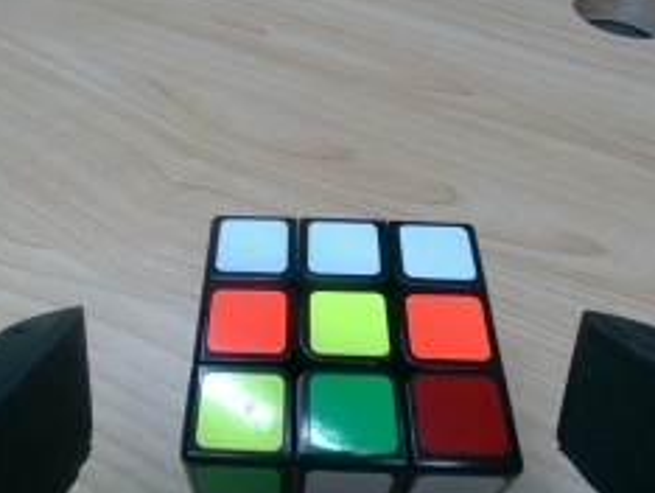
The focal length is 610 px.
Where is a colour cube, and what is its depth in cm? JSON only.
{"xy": [351, 452], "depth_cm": 9.8}
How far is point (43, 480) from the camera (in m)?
0.081
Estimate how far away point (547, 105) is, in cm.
24.5
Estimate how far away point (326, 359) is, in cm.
10.8
